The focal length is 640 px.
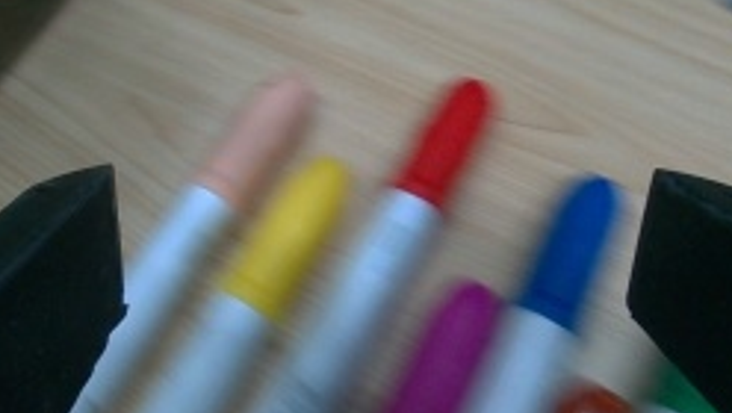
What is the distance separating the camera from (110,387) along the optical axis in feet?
0.492

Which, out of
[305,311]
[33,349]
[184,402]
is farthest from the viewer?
[305,311]

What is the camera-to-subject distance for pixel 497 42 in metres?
0.215

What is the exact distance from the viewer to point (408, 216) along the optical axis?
0.165 metres

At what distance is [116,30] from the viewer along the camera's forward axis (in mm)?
201

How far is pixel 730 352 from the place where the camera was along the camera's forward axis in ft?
0.260

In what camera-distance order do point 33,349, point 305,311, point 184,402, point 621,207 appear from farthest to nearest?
point 621,207, point 305,311, point 184,402, point 33,349

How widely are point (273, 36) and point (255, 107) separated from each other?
0.132 ft

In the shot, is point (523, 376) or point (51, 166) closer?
point (523, 376)

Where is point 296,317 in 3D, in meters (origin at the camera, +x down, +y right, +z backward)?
(0.028, -0.018, -0.164)

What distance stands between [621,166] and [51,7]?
18.8 cm

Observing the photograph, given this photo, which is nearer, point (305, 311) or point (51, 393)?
point (51, 393)

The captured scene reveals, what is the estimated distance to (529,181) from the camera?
0.624 ft

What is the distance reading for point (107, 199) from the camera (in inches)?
3.23

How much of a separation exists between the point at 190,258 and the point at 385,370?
5.6cm

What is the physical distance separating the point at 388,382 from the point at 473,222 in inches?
2.01

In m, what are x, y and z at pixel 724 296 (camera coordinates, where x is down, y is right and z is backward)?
(0.010, 0.042, -0.079)

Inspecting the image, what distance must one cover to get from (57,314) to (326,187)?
0.099m

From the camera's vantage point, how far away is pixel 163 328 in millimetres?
158

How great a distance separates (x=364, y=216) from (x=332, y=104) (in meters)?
0.039

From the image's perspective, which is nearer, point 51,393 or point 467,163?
point 51,393

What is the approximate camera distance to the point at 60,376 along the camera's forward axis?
7.2cm

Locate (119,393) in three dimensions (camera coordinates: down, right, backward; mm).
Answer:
(44, -59, -150)
